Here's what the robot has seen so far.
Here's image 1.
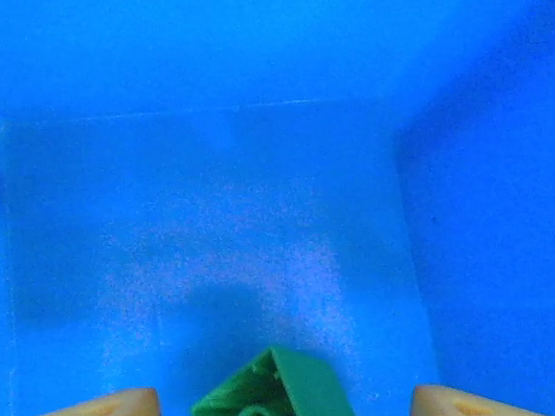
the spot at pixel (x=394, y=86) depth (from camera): 0.152 meters
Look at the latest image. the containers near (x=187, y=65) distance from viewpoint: 0.130 meters
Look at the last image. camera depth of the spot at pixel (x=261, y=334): 0.140 meters
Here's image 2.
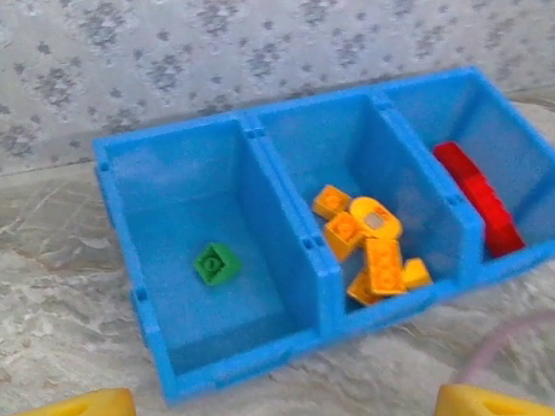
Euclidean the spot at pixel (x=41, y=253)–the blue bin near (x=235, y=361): 0.250 meters
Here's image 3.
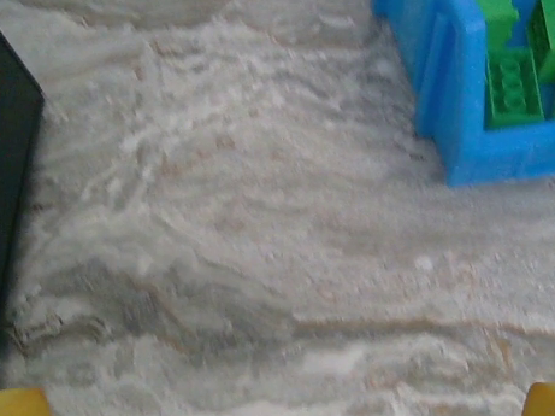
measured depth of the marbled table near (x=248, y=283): 0.292 meters
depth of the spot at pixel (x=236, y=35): 0.421 meters
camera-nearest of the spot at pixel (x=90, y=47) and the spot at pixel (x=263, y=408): The spot at pixel (x=263, y=408)
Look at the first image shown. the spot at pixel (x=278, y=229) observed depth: 0.147 meters
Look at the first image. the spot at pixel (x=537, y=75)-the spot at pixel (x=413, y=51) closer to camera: The spot at pixel (x=537, y=75)
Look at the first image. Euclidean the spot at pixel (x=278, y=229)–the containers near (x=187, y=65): 0.054 meters
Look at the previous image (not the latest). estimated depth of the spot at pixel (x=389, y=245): 0.492 meters
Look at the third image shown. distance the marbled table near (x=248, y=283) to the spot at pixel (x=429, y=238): 0.117 meters
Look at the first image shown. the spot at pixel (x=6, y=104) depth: 0.133 meters
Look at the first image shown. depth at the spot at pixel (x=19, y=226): 0.136 meters
